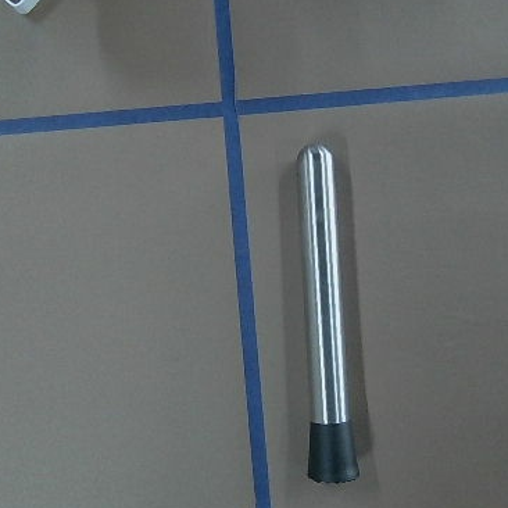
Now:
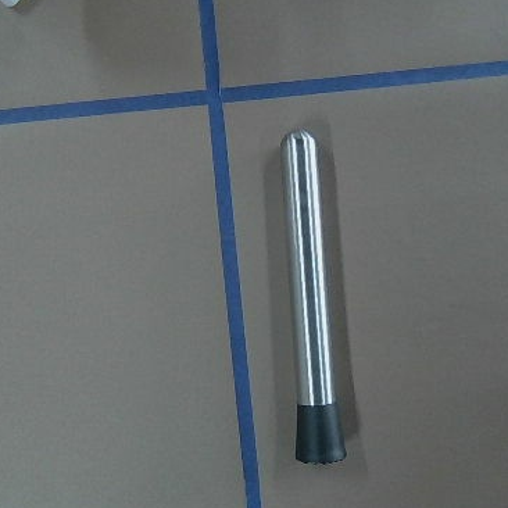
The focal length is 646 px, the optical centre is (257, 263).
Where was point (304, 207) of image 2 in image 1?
[320, 223]
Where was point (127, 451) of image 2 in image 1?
[137, 467]
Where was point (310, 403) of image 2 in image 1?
[323, 421]
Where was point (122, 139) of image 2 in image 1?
[136, 151]
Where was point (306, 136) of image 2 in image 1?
[322, 151]
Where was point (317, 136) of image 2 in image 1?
[333, 151]
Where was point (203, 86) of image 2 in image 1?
[218, 98]
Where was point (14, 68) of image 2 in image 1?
[27, 77]
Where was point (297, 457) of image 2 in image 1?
[310, 475]
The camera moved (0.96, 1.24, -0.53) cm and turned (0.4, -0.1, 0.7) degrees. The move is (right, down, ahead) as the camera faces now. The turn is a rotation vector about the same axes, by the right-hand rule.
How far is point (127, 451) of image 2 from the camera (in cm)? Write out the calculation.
Match in image 1: (137, 467)
Lens distortion: small
With the camera's turn undone = (137, 467) rotated by (-0.4, 0.1, -0.7) degrees = (140, 473)
Shift in y = 473 - 451 = 22 px
Pixels from centre = 473 - 263 = 210 px
Depth = (focal length * move down - pixels from centre * move ahead) / shift = (646 * 1.24 - 210 * (-0.53)) / 22 = (801.04 - (-111.3)) / 22 = 912.34 / 22 = 41.5 cm
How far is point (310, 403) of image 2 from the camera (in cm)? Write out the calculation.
Match in image 1: (323, 421)
Lens distortion: small
With the camera's turn undone = (323, 421) rotated by (-0.4, 0.1, -0.7) degrees = (326, 425)
Shift in y = 425 - 403 = 22 px
Pixels from centre = 425 - 263 = 162 px
Depth = (focal length * move down - pixels from centre * move ahead) / shift = (646 * 1.24 - 162 * (-0.53)) / 22 = (801.04 - (-85.86)) / 22 = 886.9 / 22 = 40.3 cm
